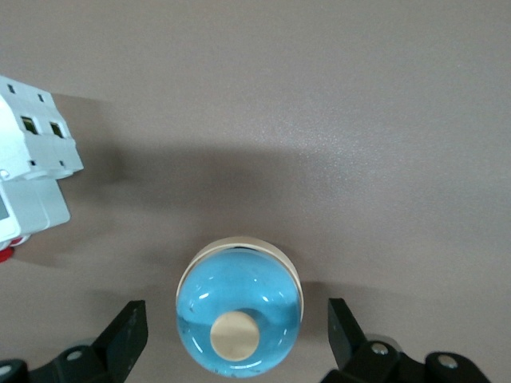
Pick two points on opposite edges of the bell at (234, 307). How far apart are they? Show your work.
Actual size: about 5.6 cm
Endpoints: (176, 307), (303, 307)
Size in the image = 303 - 176 = 127 px
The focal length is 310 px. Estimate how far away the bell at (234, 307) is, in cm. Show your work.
Distance = focal length * actual size / size in the image = 310 * 5.6 / 127 = 13.7 cm
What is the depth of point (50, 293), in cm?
16.6
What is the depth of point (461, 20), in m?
0.15
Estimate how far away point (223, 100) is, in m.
0.16
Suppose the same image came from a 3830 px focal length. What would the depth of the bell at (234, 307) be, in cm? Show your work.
Distance = focal length * actual size / size in the image = 3830 * 5.6 / 127 = 168.9 cm
